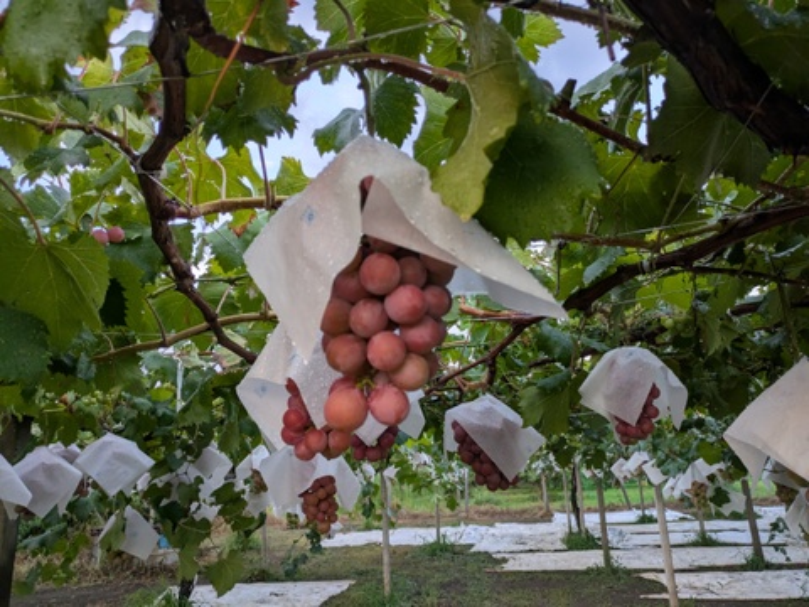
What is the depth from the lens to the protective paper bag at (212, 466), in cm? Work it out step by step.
Edge pixels: (200, 455), (226, 476)
Physical size across the view ≈ 14.9 cm
Size in the image = √((226 - 200)² + (476 - 455)²) = 33 px
Focal length ≈ 580 px
Depth = focal length · physical size / size in the image = 580 · 14.9 / 33 = 261.9 cm
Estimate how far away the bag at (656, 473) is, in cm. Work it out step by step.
Edge pixels: (645, 463), (662, 483)
Physical size across the view ≈ 18.9 cm
Size in the image = √((662 - 645)² + (483 - 463)²) = 26 px
Depth = focal length · physical size / size in the image = 580 · 18.9 / 26 = 421.6 cm
